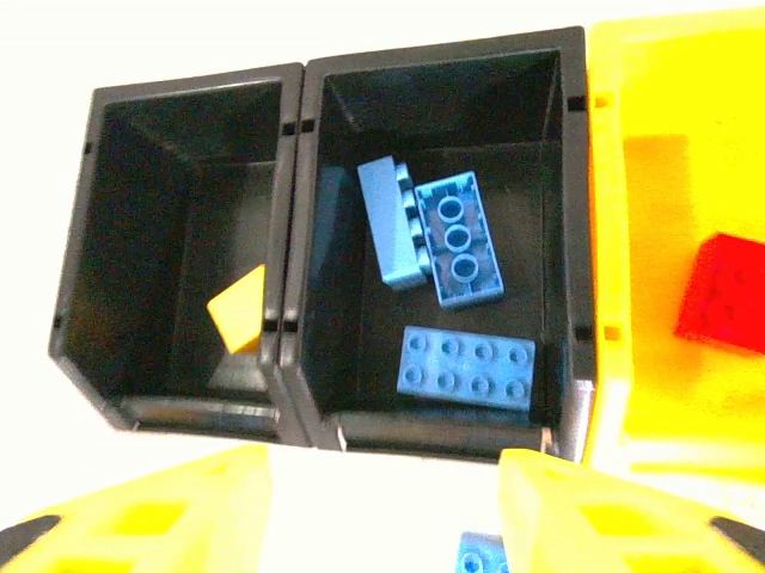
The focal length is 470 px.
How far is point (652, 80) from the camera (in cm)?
20.5
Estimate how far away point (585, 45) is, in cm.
18.5
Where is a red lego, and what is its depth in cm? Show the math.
Location: (723, 293)
Edges: (719, 345), (738, 237)
Span in the image = sqrt((738 - 719)^2 + (345 - 237)^2) = 110 px
Real span ≈ 4.9 cm
Distance = focal length * real span / span in the image = 470 * 4.9 / 110 = 20.9 cm
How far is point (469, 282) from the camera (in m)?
0.23
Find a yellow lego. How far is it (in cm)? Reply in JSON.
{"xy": [239, 308], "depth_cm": 24.8}
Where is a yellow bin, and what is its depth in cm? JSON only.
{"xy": [669, 191], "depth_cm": 23.6}
